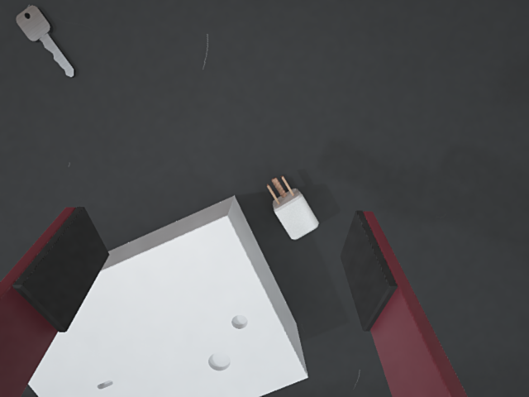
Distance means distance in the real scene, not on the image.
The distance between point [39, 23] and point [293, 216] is 23 cm.
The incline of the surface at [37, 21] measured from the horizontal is 0 degrees.
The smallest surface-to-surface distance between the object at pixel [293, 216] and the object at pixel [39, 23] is 16 cm.
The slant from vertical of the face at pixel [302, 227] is 89 degrees.
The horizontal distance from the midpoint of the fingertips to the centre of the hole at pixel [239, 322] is 9 cm.
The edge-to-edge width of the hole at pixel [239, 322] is 1 cm.
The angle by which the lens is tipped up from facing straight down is 13 degrees.
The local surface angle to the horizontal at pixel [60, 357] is 0 degrees.
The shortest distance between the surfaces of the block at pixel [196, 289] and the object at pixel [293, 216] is 3 cm.
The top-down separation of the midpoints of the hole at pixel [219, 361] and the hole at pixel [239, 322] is 4 cm.
